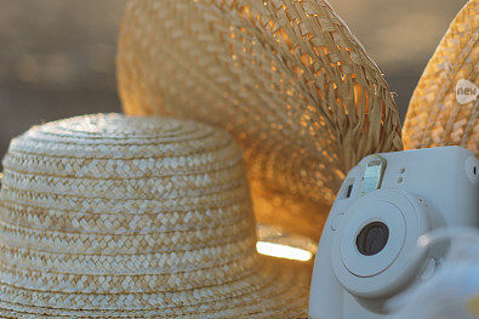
**Question:** Tell me the distance from the camera to the white instant camera at pixel 391,228. Measure in mm. Just the number.
**Answer:** 927

**Question:** How far apart, point to point, are the white instant camera at pixel 391,228 and pixel 400,204 in mm? Just the number.
**Answer:** 18

**Question:** Where along the depth axis is pixel 85,275, counting from the camera in mm? Just the number.
**Answer:** 981

**Question:** Give the depth of the straw hat at pixel 256,72 relative to the camera. Measure in mm. Just the number.
**Answer:** 1081

**Question:** Pixel 337,298 is how far from the camera in mm? Just the number.
**Answer:** 955

**Question:** Give me the direct distance from pixel 81,271 to pixel 85,275. Measure in mm. Just the number.
**Answer:** 4

**Question:** Tell me the distance from the viewpoint to pixel 81,271. Measure in mm. Just the number.
**Answer:** 981

**Question:** Does the gap between the lens and pixel 400,204 exceed 1900 mm? True or false?
**Answer:** False

